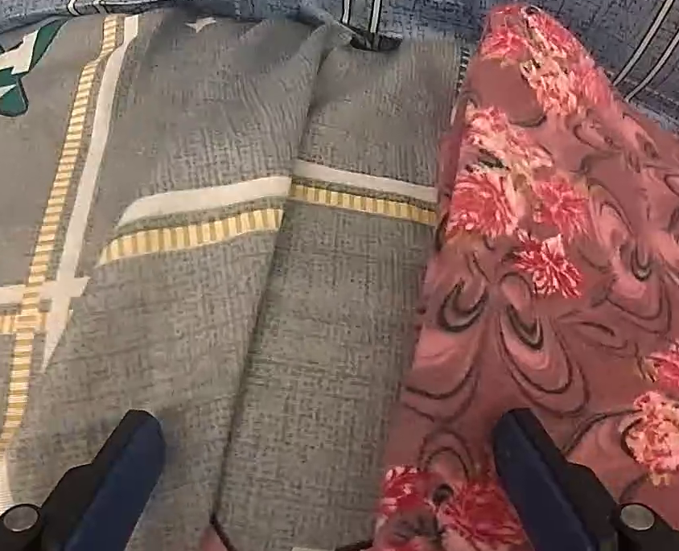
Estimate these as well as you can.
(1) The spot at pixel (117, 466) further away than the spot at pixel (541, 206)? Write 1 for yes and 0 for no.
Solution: 0
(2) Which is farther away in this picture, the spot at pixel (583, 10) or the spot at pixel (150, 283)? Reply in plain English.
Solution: That would be the spot at pixel (583, 10).
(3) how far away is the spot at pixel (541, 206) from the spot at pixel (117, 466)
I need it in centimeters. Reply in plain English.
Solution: It comes to 13.3 centimeters.
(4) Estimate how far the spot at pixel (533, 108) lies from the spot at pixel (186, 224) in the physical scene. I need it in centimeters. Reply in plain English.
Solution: They're about 12.1 centimeters apart.
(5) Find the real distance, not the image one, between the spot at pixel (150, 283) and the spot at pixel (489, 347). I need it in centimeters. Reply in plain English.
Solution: roughly 8.8 centimeters
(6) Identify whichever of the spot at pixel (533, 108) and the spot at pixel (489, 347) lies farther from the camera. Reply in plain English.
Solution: The more distant is the spot at pixel (533, 108).
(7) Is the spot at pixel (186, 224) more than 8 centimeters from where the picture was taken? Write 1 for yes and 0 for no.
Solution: 1
